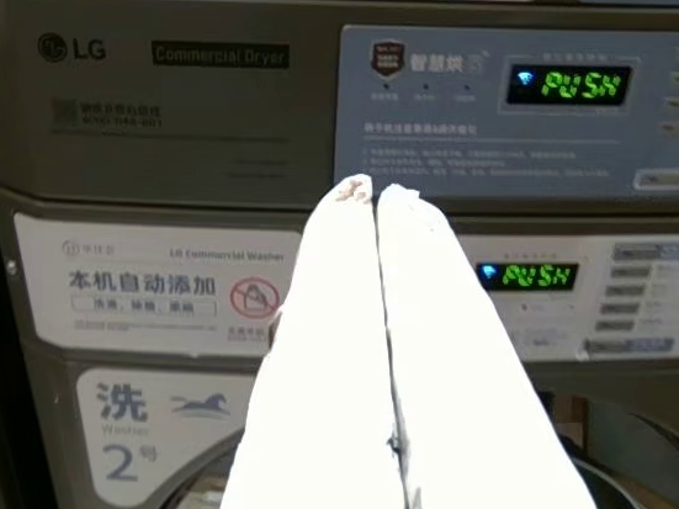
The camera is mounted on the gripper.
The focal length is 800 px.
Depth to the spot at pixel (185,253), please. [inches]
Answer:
20.9
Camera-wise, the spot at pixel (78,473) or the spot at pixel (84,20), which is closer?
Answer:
spot at pixel (84,20)
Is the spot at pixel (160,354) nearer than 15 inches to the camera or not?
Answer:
No.
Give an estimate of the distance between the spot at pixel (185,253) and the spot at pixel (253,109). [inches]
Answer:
4.4
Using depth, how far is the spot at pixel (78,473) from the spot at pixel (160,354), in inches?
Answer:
6.1
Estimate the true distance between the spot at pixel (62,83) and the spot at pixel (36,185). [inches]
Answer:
2.9
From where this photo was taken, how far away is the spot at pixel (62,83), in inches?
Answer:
18.3
